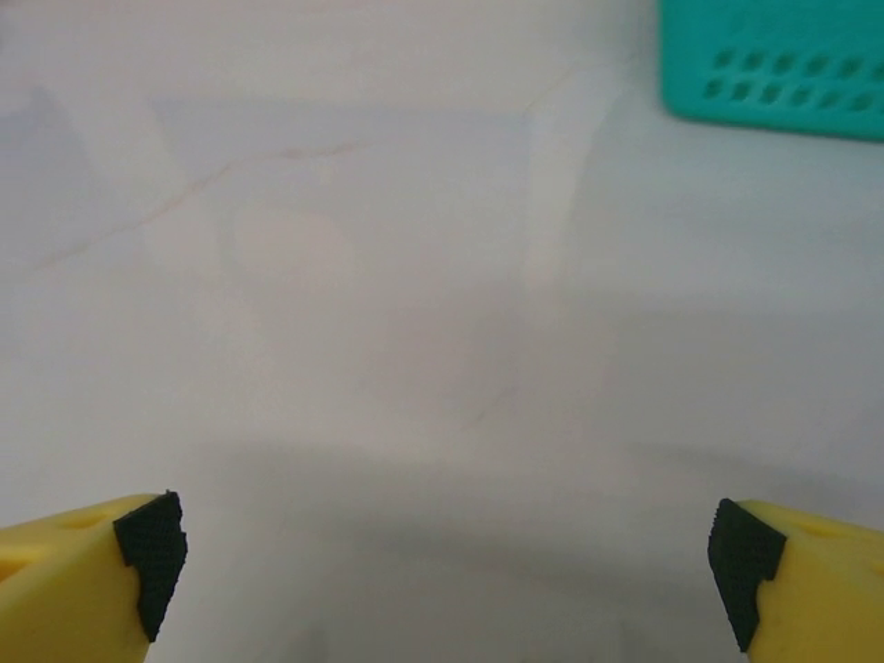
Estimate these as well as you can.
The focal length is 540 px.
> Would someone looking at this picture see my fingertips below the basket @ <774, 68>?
Yes.
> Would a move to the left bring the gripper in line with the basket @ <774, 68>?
no
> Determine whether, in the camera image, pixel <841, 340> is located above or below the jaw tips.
In the camera image, pixel <841, 340> is above the jaw tips.
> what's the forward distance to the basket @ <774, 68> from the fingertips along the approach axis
Roughly 6.2 in ahead of the tips.
